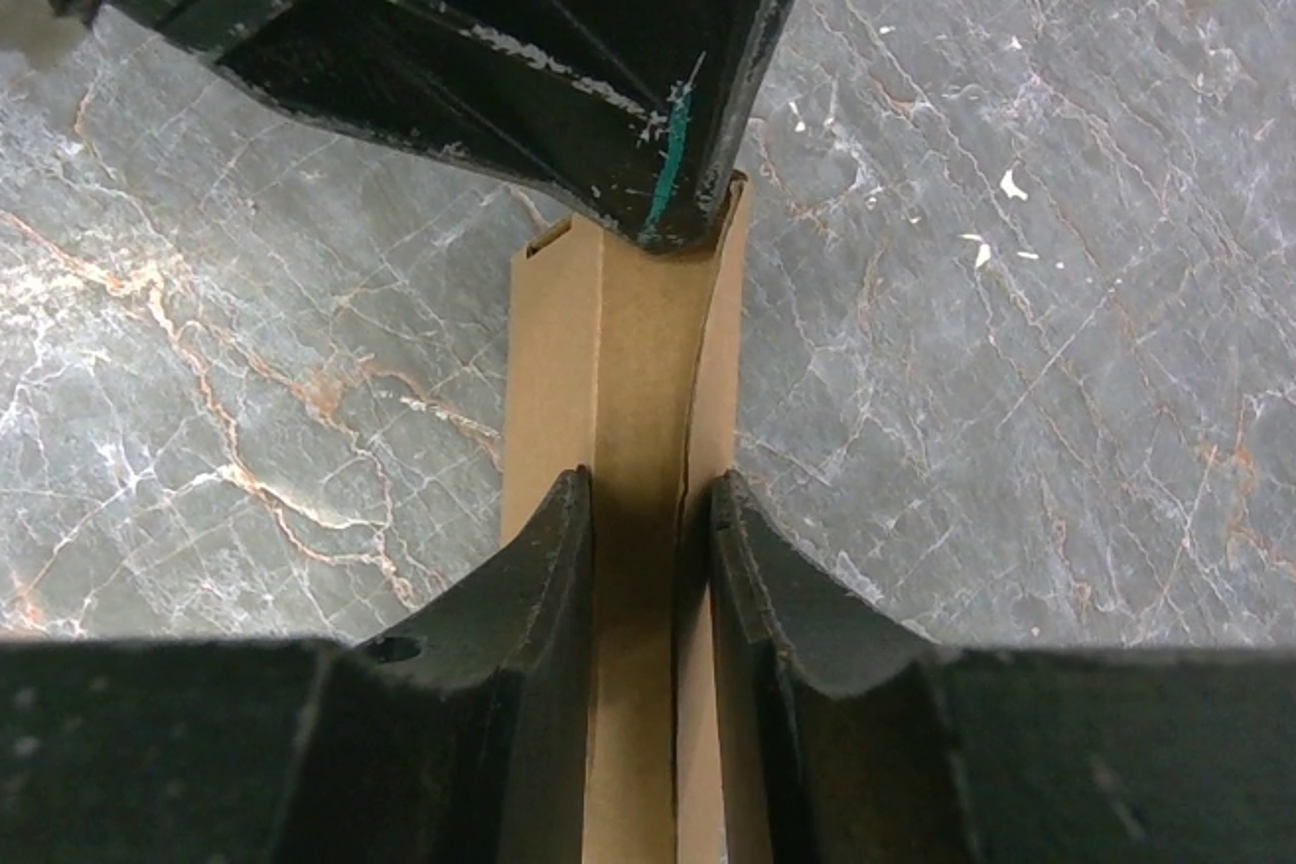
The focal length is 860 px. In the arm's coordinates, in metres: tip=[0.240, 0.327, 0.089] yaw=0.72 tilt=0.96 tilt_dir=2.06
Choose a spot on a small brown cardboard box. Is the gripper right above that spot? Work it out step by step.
Small brown cardboard box: pixel (622, 312)
Where the gripper would land: (653, 488)
Offset right in the picture ~ -0.006 m
Offset up in the picture ~ 0.031 m
Picture right, in the arm's axes = (cos(yaw), sin(yaw)) = (cos(0.72), sin(0.72)) = (0.752, 0.659)
Picture up, in the arm's axes = (-sin(yaw), cos(yaw)) = (-0.659, 0.752)
Move = offset right * picture right + offset up * picture up = -0.006 * (0.752, 0.659) + 0.031 * (-0.659, 0.752) = (-0.025, 0.019) m
Target = tip + move = (0.240, 0.327) + (-0.025, 0.019) = (0.215, 0.346) m
Length of the move = sqrt((-0.025)**2 + 0.019**2) = 0.031 m
Lined up (within 0.02 m)? 0.031 >= 0.02, so no
